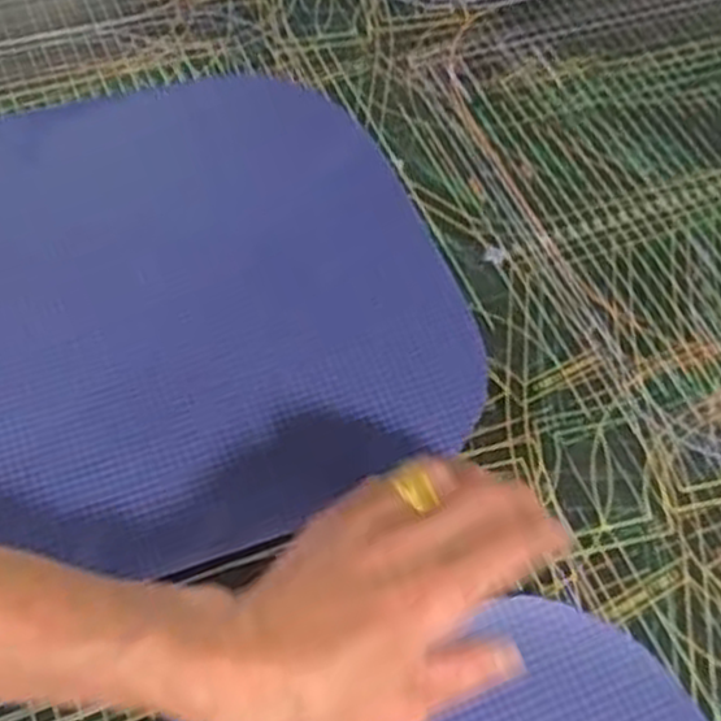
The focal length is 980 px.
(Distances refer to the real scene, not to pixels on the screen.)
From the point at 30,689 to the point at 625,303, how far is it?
392mm

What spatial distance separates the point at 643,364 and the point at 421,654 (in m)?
0.257

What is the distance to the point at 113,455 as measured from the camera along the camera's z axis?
501 mm

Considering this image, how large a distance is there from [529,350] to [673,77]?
0.253 metres

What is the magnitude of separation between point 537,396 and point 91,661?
289 millimetres

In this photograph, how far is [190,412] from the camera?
0.521 meters

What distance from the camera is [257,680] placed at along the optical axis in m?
0.352

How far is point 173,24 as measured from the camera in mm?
648

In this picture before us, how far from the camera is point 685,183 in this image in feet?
2.068

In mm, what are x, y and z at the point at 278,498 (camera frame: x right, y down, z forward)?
(-42, 69, 494)

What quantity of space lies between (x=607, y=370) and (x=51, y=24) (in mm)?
419

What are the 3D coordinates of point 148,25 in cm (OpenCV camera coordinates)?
(-14.2, -22.4, 64.6)

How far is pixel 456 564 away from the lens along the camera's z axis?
376mm

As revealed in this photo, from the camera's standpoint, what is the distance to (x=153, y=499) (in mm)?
488

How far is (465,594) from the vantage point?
0.374m

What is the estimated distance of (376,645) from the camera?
362 mm

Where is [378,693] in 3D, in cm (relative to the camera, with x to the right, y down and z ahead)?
(0.6, 12.3, 36.6)

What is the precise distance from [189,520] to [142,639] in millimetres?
143
